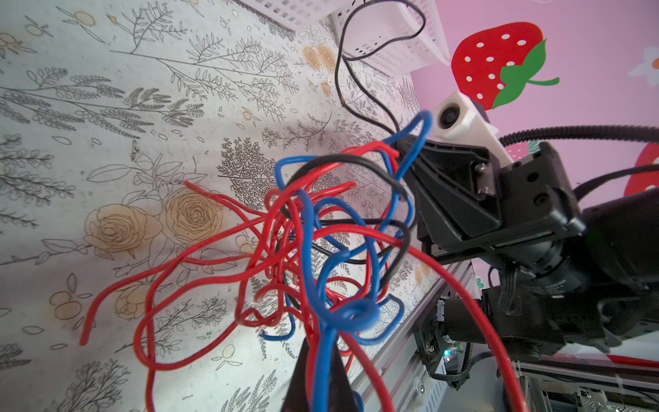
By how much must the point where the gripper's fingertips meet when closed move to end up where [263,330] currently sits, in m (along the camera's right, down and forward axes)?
(-0.043, 0.032, 0.085)

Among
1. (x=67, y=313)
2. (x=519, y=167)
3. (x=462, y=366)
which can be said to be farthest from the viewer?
(x=462, y=366)

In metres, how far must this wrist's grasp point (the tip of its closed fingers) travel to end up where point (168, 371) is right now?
0.101

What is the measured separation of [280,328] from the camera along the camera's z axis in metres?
0.189

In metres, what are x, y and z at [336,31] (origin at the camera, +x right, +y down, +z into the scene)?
(0.025, -0.271, 0.362)

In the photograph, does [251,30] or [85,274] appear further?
[251,30]

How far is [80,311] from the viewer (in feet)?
0.375

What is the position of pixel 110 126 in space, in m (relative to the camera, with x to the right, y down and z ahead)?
(-0.126, -0.051, 0.138)

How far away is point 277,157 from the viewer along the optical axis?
225 mm

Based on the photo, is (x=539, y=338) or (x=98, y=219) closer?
(x=98, y=219)

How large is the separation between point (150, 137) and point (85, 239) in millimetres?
68

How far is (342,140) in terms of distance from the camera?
31.2 cm

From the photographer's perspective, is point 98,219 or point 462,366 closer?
point 98,219

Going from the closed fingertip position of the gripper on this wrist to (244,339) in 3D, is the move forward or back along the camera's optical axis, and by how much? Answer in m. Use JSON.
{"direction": "forward", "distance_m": 0.074}

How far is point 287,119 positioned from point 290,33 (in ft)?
0.392

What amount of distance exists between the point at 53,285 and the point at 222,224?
0.087 metres

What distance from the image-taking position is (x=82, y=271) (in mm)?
118

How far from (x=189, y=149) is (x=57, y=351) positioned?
0.406ft

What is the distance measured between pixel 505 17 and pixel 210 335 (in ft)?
2.570

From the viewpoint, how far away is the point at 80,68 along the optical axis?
13.4 cm

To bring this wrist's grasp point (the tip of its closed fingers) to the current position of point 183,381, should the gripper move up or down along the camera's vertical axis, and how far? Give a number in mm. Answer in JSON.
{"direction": "down", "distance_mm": 41}

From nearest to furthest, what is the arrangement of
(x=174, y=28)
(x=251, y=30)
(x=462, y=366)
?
(x=174, y=28) → (x=251, y=30) → (x=462, y=366)

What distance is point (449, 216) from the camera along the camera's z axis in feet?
0.516

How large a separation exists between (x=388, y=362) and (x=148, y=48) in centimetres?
36.6

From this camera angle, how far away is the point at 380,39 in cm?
33.1

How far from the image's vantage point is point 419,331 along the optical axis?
33.3 centimetres

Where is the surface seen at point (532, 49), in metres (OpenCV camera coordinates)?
(0.458, -0.336, 0.496)
